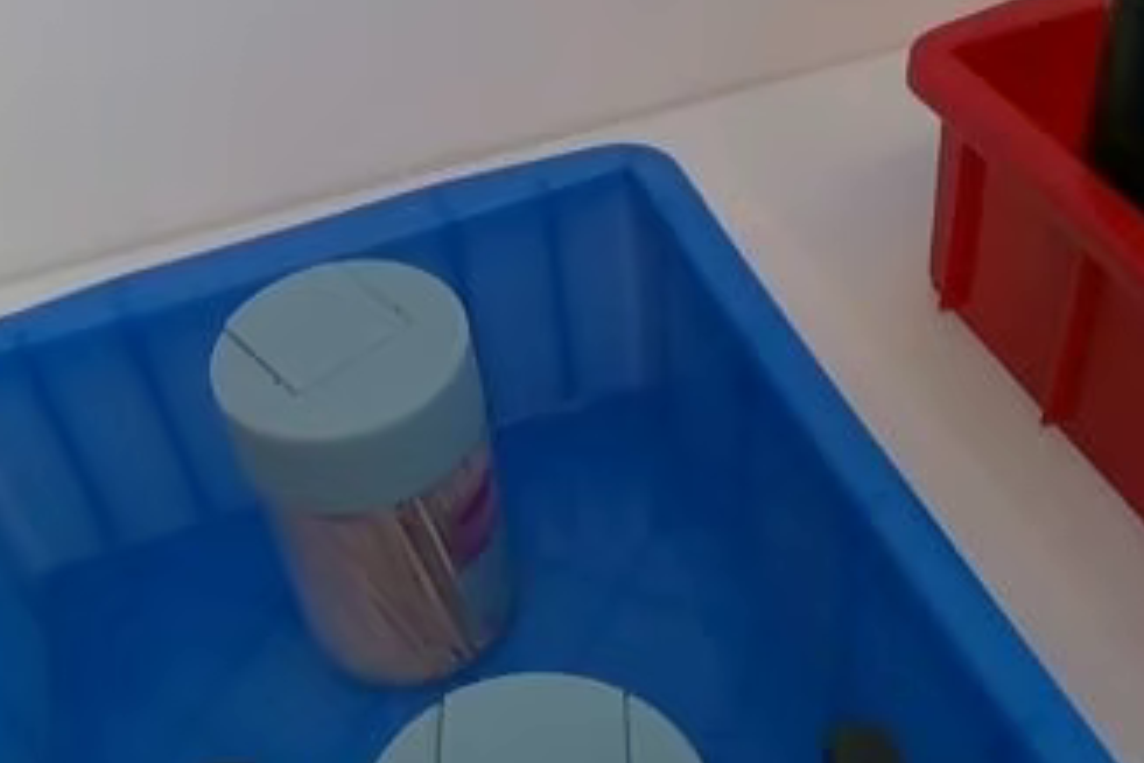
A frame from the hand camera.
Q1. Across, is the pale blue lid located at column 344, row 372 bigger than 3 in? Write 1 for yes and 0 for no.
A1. 0

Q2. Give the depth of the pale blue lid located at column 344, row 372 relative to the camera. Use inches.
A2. Looks like 9.6 in.

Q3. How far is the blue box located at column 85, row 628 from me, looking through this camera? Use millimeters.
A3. I'd say 306 mm.

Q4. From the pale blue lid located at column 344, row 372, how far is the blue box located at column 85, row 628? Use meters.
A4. Approximately 0.107 m.

